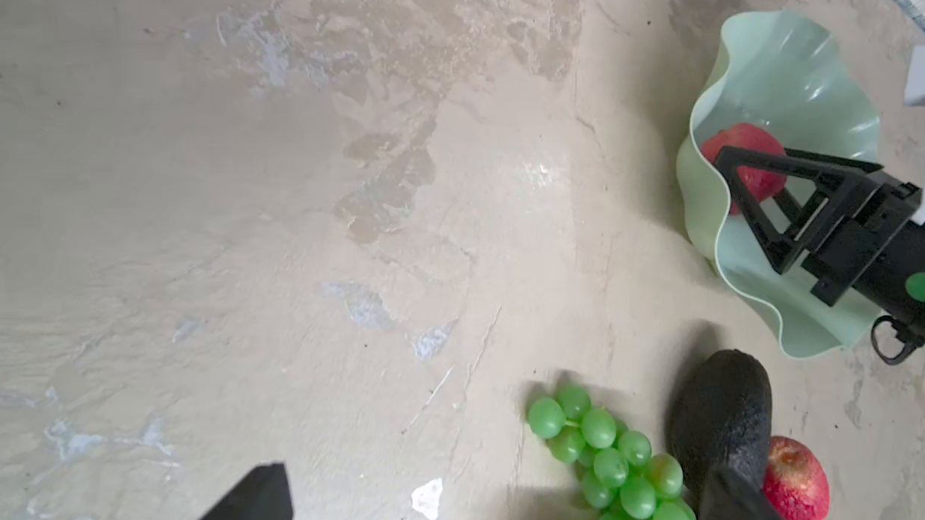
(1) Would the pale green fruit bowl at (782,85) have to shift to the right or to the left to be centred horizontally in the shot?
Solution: left
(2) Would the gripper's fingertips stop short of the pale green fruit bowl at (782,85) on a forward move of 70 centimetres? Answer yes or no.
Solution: no
